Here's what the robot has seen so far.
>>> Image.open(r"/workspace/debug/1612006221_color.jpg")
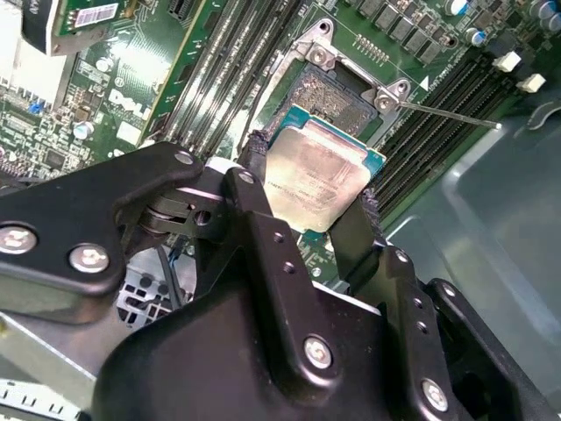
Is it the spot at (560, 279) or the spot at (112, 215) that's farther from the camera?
spot at (560, 279)
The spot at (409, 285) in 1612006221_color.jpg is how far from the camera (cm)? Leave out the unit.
10.2
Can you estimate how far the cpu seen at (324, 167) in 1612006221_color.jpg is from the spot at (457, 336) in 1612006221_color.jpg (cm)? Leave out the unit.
7.5
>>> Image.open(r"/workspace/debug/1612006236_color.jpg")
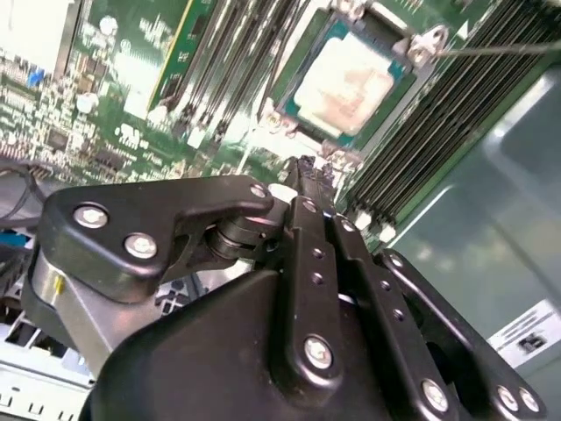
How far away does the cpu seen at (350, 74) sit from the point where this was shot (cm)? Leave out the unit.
18.2
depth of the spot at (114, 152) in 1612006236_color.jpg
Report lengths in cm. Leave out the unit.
21.5
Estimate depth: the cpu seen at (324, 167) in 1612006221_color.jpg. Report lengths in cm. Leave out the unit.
14.0
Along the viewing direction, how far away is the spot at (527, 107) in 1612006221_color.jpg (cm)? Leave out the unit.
19.6
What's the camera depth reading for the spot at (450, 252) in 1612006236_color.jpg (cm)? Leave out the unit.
19.5
